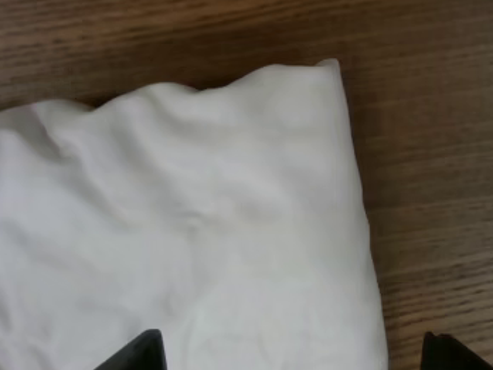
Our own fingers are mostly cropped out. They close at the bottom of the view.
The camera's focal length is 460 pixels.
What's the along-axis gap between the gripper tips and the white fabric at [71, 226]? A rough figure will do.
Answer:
About 3 inches, forward only.
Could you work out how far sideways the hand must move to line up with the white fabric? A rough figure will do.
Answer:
Should be 4 inches left.
